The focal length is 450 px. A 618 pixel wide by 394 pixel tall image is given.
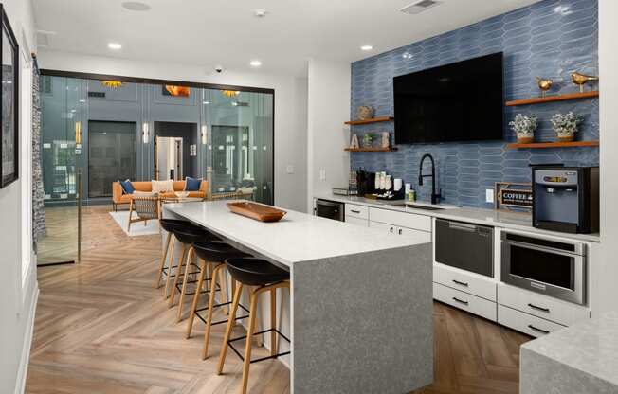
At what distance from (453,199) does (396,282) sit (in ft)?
8.52

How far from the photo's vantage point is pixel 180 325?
3.46m

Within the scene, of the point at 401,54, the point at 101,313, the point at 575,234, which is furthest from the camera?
the point at 401,54

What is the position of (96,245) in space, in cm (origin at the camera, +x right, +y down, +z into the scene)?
(-311, 71, 665)

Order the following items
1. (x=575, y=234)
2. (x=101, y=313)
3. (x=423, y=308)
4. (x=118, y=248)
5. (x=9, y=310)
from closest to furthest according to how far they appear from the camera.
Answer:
(x=9, y=310) < (x=423, y=308) < (x=575, y=234) < (x=101, y=313) < (x=118, y=248)

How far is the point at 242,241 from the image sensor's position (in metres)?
2.55

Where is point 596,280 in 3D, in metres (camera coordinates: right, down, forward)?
(1.81, 0.53, 2.86)

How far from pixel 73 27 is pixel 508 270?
463 cm

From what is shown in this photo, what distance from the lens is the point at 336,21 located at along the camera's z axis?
4.37 meters

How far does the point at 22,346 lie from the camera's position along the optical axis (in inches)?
106

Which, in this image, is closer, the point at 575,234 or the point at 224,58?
the point at 575,234

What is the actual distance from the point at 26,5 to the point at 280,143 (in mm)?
4131

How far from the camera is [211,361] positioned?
2.84 meters

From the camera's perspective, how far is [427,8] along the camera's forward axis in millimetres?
3945

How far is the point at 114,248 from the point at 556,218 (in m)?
5.61

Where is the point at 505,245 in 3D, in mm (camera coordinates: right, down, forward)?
(1466, 364, 3391)

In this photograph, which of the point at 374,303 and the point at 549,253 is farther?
the point at 549,253

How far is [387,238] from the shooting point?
103 inches

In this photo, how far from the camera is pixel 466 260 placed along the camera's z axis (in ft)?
12.3

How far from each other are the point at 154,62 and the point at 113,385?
465 cm

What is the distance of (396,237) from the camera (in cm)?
265

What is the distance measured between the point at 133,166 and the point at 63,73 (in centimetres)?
684

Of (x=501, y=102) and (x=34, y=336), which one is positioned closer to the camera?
(x=34, y=336)
